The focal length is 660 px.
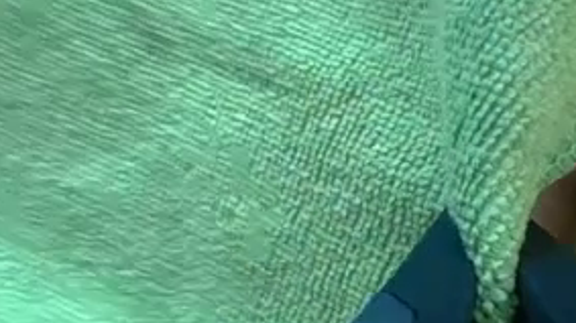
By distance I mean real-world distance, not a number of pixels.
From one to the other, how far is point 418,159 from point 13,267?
10.3 centimetres

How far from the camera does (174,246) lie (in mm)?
168

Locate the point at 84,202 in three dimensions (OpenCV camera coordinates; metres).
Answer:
(-0.048, 0.010, 0.175)

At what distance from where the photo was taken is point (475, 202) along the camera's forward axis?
0.087 meters

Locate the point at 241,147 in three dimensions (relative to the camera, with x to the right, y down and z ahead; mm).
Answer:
(-10, -4, 163)

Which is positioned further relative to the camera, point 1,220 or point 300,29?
point 1,220

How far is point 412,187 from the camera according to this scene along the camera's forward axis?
0.495ft

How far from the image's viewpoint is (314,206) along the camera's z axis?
0.158 metres

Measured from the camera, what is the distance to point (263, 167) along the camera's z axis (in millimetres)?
162

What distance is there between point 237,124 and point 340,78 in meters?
0.028

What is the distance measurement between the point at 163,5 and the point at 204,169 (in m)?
0.042

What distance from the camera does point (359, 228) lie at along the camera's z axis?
0.155 metres

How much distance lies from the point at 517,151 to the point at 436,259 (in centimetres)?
1.9

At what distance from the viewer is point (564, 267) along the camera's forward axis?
0.077m

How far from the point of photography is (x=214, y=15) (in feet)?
0.544

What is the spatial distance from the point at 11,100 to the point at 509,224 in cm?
14.0

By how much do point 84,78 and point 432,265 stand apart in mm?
121

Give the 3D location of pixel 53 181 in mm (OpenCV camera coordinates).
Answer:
(-56, 5, 178)

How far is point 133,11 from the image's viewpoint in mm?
172
